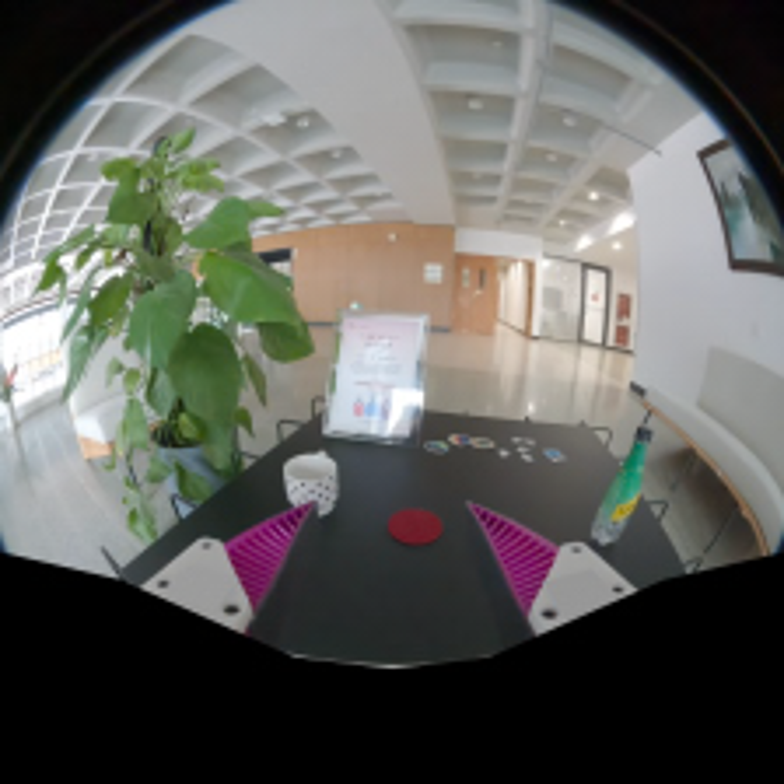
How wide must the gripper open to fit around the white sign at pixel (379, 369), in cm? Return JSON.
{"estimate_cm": 22.3}
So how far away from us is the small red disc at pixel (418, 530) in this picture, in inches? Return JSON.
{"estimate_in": 17.8}
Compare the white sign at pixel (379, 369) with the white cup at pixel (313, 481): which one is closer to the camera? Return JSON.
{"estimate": "white cup"}
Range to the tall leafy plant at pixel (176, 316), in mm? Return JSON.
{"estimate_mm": 399}
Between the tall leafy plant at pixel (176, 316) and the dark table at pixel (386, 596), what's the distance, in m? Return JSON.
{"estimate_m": 0.522}
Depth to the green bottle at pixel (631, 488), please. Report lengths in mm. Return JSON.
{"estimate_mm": 338}
